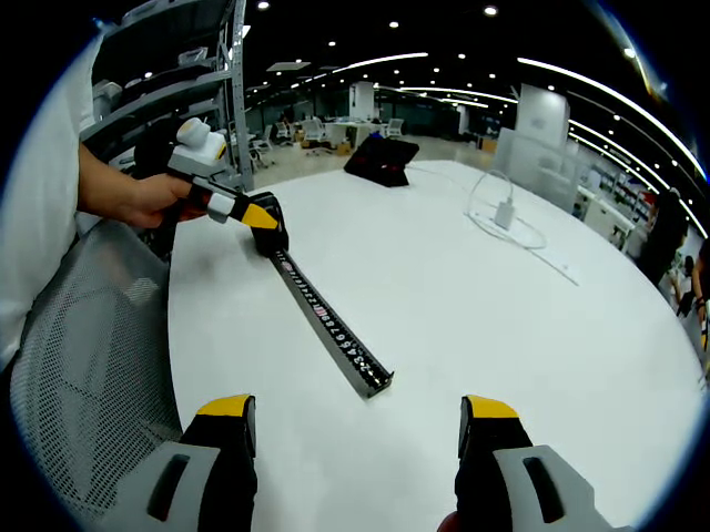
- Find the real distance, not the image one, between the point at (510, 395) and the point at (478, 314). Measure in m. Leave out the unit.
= 0.104
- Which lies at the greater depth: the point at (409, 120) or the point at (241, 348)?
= point at (409, 120)
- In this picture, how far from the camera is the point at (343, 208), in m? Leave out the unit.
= 0.444
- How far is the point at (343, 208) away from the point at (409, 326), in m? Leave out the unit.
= 0.292
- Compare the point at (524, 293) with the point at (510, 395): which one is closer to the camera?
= point at (510, 395)
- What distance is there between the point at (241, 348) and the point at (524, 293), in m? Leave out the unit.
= 0.362
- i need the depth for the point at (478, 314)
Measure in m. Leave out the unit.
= 0.247
